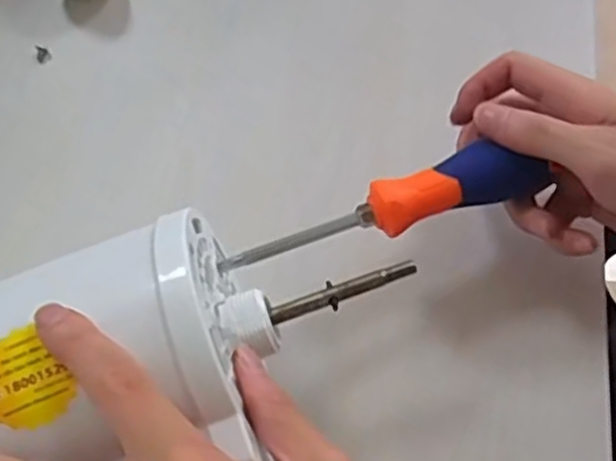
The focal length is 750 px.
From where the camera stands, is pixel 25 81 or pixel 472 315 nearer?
pixel 472 315

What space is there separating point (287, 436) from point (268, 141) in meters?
0.210

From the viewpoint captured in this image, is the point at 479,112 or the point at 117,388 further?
the point at 479,112

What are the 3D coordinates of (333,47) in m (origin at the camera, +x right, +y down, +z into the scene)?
(0.016, -0.117, 0.472)

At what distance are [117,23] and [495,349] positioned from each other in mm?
313

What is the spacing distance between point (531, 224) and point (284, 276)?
0.455 ft

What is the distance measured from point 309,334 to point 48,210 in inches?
6.83

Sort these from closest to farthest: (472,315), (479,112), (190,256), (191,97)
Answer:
(190,256)
(479,112)
(472,315)
(191,97)

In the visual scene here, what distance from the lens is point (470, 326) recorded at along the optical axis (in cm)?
39.8

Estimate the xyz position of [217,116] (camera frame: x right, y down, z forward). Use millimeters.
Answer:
(-54, -70, 463)

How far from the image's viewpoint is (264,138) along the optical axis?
45.7 cm

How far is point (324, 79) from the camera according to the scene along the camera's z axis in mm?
465

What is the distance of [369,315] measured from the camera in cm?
40.5

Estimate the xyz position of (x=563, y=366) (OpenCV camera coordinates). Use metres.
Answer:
(0.134, 0.072, 0.382)

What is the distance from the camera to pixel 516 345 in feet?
1.284

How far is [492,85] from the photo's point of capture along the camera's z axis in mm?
378

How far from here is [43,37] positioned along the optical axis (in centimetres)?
49.1

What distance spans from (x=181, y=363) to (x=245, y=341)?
0.141ft

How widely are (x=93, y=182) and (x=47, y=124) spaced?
4.9 cm

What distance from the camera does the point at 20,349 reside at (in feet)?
0.977

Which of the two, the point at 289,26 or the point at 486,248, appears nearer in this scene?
the point at 486,248

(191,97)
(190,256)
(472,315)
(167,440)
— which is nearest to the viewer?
(167,440)

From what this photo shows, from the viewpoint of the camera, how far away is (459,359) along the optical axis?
39.2 centimetres
